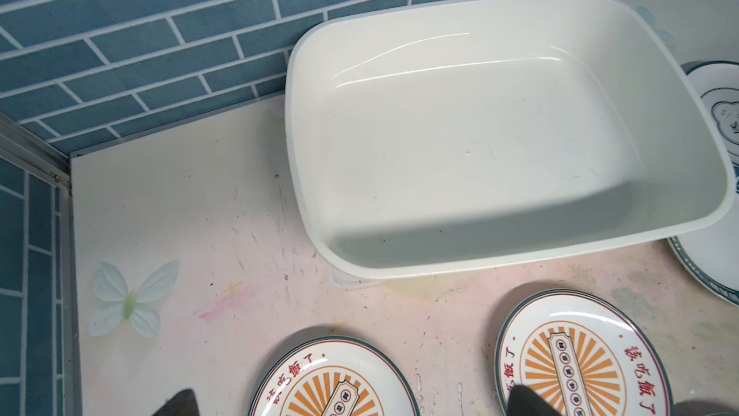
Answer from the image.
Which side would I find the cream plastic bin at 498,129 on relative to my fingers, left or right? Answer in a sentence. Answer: To line up with the cream plastic bin, the gripper must shift right.
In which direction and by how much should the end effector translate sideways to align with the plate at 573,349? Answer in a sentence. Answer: To be in line with the plate at 573,349, the fingertips should slide 25.5 cm to the right.
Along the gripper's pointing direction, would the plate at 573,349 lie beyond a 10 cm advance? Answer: Yep
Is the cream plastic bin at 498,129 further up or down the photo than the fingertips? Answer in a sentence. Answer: In the photo, the cream plastic bin at 498,129 appears further up.
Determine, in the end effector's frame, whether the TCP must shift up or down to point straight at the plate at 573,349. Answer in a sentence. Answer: For pointing at the plate at 573,349, the required vertical shift in the end effector's frame is down.
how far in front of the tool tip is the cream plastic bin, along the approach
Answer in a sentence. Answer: The forward distance from the fingertips along the gripper's pointing direction to the cream plastic bin is 38.8 cm.
